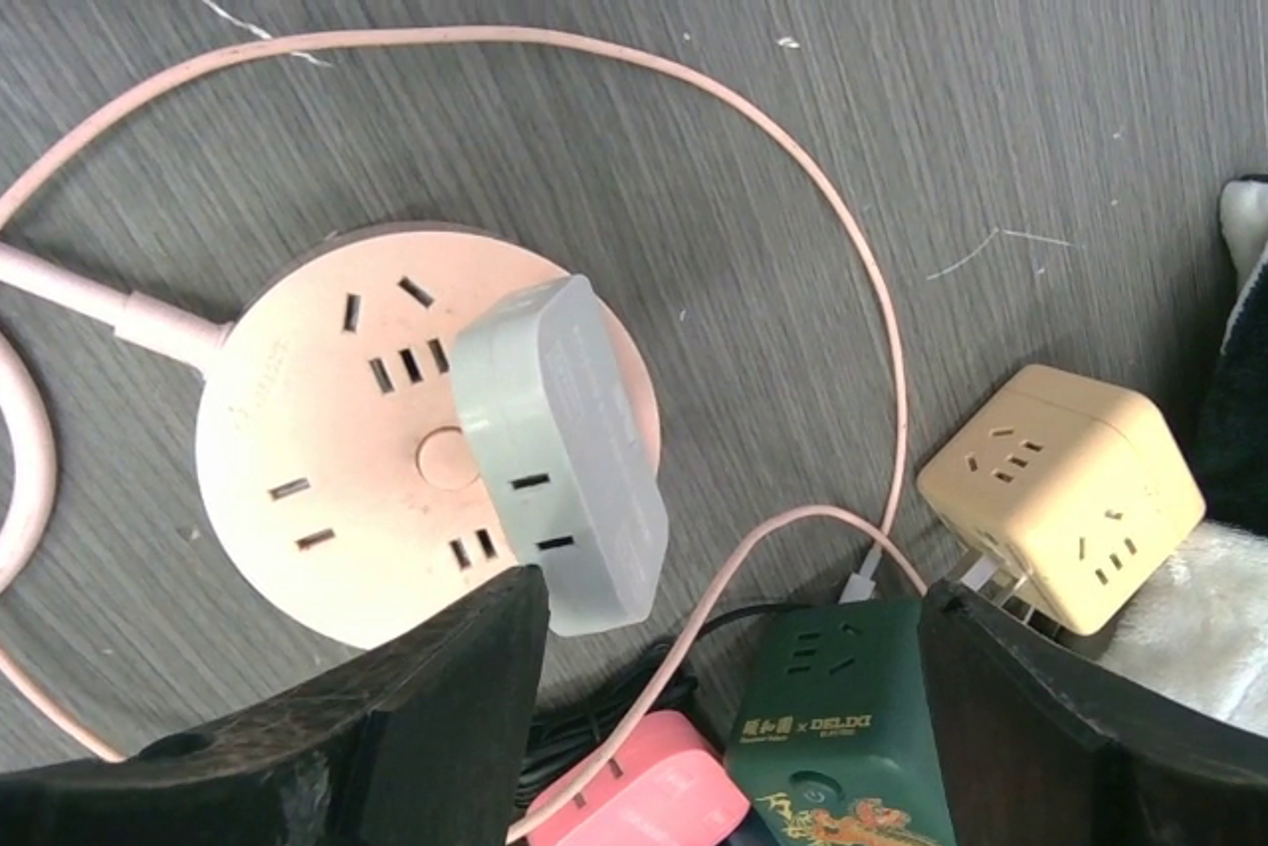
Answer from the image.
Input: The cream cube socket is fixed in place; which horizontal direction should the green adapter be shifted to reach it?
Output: right
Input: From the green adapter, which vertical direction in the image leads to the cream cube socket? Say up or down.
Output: up
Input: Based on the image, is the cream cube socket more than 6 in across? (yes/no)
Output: no
